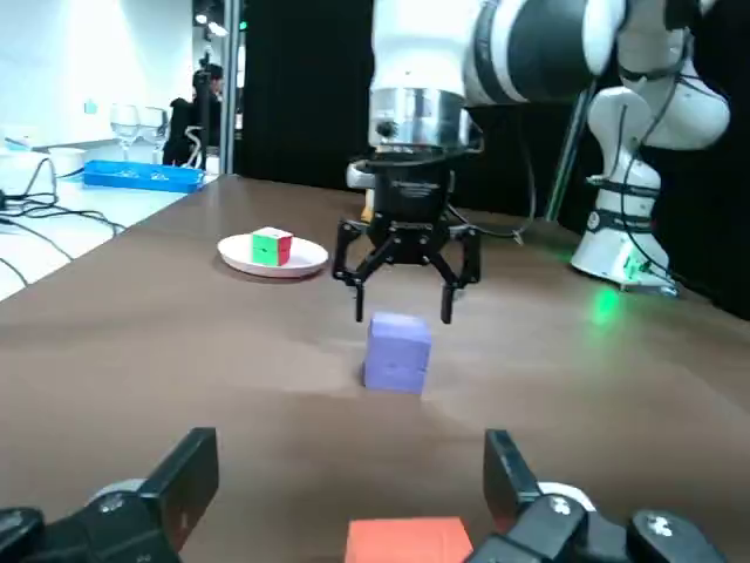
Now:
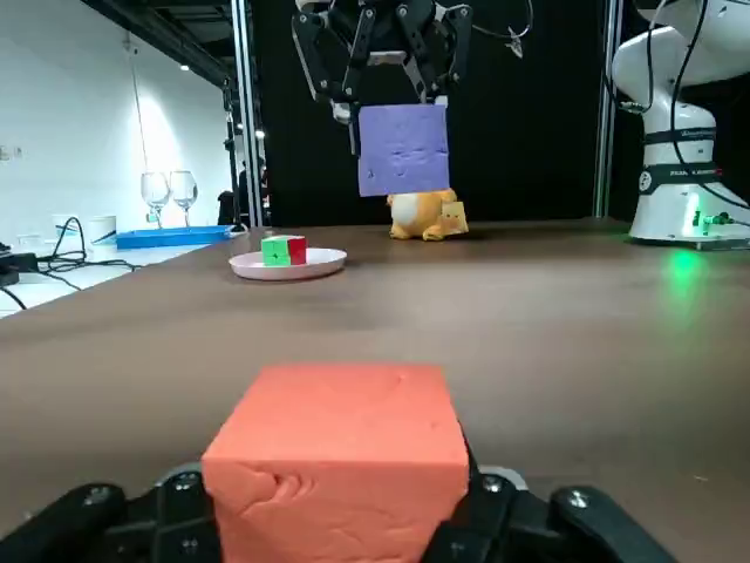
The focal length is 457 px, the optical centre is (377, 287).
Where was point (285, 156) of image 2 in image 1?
[264, 106]
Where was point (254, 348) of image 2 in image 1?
[265, 377]
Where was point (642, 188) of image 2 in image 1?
[590, 225]
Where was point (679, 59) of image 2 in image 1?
[644, 124]
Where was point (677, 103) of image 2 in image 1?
[635, 161]
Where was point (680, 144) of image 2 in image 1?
[627, 198]
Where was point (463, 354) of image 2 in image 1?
[431, 407]
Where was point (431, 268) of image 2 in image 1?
[402, 280]
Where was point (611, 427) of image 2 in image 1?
hidden
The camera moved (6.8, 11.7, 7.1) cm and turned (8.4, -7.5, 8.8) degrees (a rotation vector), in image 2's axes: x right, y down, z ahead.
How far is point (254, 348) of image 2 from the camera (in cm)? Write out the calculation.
In image 1: (265, 377)
Lens distortion: small
Corrected for the turn = (265, 377) rotated by (-8.4, 7.5, -8.8) degrees = (344, 458)
Shift in y = 458 − 348 = 110 px
Pixels from centre = 458 − 287 = 171 px
Depth = (focal length × move down − pixels from centre × move ahead) ÷ shift = (457 × 11.7 − 171 × 7.1) ÷ 110 = (5346.9 − 1214.1) ÷ 110 = 4132.8 ÷ 110 = 37.6 cm
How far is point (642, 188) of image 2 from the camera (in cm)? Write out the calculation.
In image 1: (590, 225)
Lens distortion: small
Corrected for the turn = (590, 225) rotated by (-8.4, 7.5, -8.8) degrees = (656, 252)
Shift in y = 252 − 188 = 64 px
Pixels from centre = 252 − 287 = -35 px
Depth = (focal length × move down − pixels from centre × move ahead) ÷ shift = (457 × 11.7 − (-35) × 7.1) ÷ 64 = (5346.9 − (-248.5)) ÷ 64 = 5595.4 ÷ 64 = 87.4 cm
